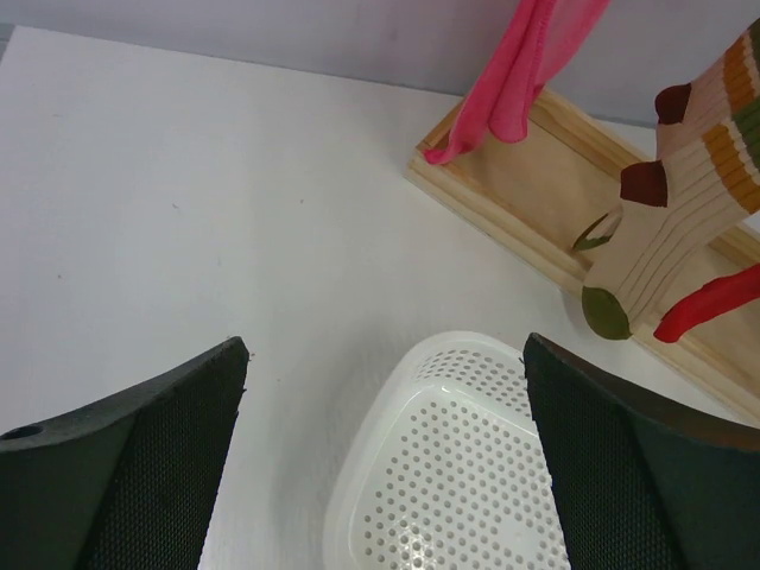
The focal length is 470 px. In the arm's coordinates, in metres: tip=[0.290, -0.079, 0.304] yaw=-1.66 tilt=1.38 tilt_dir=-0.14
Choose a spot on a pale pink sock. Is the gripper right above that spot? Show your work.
Pale pink sock: pixel (548, 30)
Spot straight below the gripper: (299, 466)
Error right in the image: about 0.144 m
Error up in the image: about 0.295 m
Image right, in the arm's axes = (cos(yaw), sin(yaw)) = (cos(-1.66), sin(-1.66)) = (-0.089, -0.996)
Image up, in the arm's axes = (-sin(yaw), cos(yaw)) = (0.996, -0.089)
Move = error right * image right + error up * image up = 0.144 * (-0.089, -0.996) + 0.295 * (0.996, -0.089) = (0.281, -0.170) m
New position = tip + move = (0.290, -0.079) + (0.281, -0.170) = (0.571, -0.249) m
Distance to move = sqrt(0.281^2 + (-0.170)^2) = 0.328 m
Lined up (within 0.02 m)? 0.328 >= 0.02, so no
